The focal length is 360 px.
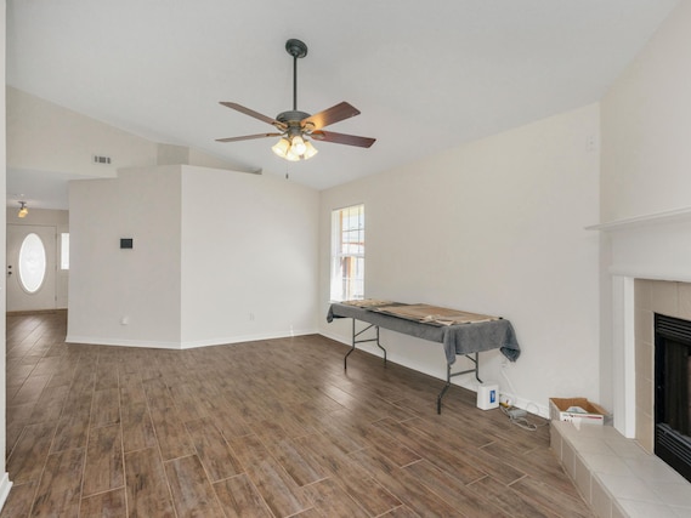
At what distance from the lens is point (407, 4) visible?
2.16 m

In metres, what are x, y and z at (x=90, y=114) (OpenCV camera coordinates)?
(-3.56, -2.02, 4.96)

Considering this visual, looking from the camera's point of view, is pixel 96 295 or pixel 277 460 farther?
pixel 96 295

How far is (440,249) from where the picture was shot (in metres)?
4.02

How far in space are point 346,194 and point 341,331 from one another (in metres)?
2.19

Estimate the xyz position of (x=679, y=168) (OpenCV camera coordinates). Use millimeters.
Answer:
(1731, -473, 1866)

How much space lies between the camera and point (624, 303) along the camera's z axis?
2.35m

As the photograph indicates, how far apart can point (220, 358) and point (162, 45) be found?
358cm

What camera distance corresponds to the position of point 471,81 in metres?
2.75

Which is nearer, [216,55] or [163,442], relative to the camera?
[163,442]

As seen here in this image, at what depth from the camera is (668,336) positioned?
2035 mm

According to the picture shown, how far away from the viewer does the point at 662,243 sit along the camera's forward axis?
200cm

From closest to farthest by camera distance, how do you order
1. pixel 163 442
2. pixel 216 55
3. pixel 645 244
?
pixel 645 244, pixel 163 442, pixel 216 55

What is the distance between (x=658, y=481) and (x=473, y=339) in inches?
54.5

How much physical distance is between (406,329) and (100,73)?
4.12 metres

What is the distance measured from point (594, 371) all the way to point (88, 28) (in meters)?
4.94

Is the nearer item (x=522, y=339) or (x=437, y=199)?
(x=522, y=339)

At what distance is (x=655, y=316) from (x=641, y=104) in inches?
50.2

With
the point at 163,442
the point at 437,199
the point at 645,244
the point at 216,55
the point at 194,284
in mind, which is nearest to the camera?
the point at 645,244

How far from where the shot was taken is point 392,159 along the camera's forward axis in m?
4.45

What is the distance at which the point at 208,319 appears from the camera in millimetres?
5424

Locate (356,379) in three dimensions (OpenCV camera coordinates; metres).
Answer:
(0.12, 1.34, 3.98)

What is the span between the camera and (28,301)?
8142 millimetres
